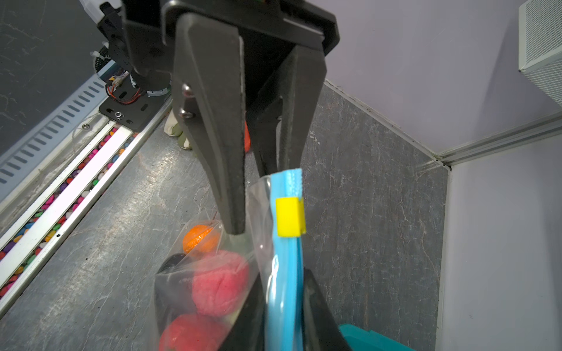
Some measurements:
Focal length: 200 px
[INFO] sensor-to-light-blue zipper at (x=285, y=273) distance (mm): 76
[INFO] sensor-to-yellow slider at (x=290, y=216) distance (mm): 80
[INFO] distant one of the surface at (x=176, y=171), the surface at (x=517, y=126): surface at (x=517, y=126)
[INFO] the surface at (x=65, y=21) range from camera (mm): 364
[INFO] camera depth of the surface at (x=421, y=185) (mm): 544
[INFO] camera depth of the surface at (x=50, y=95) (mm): 327
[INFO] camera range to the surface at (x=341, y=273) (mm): 404
